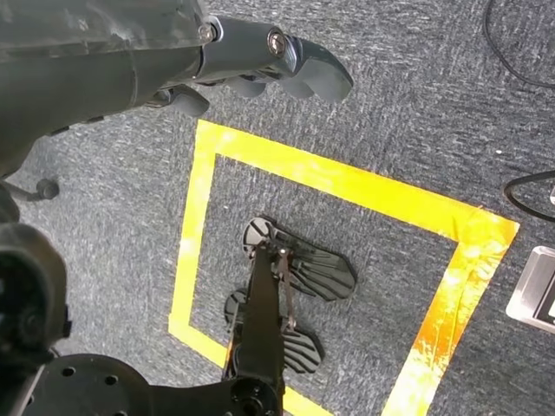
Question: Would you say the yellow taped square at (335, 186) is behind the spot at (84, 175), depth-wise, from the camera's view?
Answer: No

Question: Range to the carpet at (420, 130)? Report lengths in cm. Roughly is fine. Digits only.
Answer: 57

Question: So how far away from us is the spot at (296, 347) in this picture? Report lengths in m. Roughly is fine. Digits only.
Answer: 0.76

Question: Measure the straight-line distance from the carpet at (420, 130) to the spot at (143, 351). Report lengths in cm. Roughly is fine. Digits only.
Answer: 91

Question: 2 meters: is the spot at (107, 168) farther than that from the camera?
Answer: No

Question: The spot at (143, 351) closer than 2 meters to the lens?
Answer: Yes

